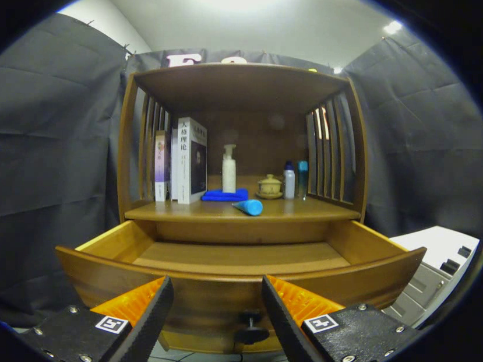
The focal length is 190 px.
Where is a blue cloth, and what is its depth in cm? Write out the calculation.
Position in the image: (214, 195)
Endpoints: (203, 195), (248, 195)
Size in pixels = 248 - 203 = 45 px
Actual size ≈ 13.6 cm
Distance = focal length · actual size / size in pixels = 190 · 13.6 / 45 = 57.4 cm
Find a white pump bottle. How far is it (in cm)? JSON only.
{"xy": [227, 163], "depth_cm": 61.0}
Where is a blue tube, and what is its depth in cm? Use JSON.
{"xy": [250, 207], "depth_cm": 37.7}
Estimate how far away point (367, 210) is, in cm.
95.2
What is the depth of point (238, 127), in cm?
69.0
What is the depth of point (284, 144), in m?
0.683
